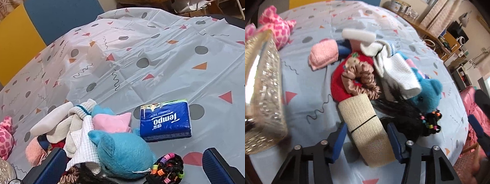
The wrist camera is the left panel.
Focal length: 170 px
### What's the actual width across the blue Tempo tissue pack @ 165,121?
7 cm

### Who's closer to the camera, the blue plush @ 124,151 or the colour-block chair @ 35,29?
the blue plush

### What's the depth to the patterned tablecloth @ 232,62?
28 cm

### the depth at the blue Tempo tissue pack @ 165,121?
23 cm

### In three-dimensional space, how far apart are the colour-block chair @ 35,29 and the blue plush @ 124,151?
88 cm

